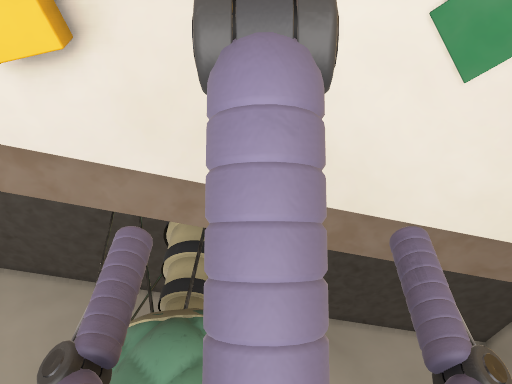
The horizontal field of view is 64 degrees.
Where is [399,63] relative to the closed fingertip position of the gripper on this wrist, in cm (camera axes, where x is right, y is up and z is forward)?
(10.8, 9.5, 19.0)

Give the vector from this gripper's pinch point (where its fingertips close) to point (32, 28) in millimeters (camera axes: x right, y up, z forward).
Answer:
(-161, 109, 156)

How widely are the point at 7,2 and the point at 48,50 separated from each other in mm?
37

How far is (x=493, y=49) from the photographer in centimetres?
31.0

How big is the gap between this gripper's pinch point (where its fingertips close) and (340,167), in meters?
0.274

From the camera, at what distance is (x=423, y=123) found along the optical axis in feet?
1.177

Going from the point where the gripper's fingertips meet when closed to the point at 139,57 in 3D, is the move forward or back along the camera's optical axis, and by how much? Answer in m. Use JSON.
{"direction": "forward", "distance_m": 0.192}

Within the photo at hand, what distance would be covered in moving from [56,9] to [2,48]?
0.049m

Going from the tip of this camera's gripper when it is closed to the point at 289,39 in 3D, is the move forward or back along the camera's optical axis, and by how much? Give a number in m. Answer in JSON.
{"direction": "back", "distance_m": 0.088}

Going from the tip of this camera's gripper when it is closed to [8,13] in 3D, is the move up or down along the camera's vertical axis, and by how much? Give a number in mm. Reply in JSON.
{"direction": "up", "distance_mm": 117}

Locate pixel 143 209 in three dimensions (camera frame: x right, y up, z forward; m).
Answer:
(-0.140, -0.022, 0.512)

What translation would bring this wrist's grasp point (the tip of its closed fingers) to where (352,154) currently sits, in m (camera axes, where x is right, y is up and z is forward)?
(0.086, 0.030, 0.251)

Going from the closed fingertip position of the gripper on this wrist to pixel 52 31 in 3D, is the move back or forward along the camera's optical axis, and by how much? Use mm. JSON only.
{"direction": "forward", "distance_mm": 158}

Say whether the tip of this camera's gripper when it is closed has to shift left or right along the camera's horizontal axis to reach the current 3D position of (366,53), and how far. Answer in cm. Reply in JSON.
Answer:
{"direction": "right", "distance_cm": 8.1}

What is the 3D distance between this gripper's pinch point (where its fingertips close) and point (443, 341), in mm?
69

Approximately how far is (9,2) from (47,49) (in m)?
0.036

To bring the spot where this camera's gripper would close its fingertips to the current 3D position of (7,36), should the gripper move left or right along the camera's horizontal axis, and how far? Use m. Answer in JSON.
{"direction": "left", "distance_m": 0.181}

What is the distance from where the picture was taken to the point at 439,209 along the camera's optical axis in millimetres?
429

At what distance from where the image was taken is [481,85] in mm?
333

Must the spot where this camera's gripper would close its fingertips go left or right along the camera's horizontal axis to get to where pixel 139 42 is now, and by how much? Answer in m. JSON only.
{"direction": "left", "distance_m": 0.094}
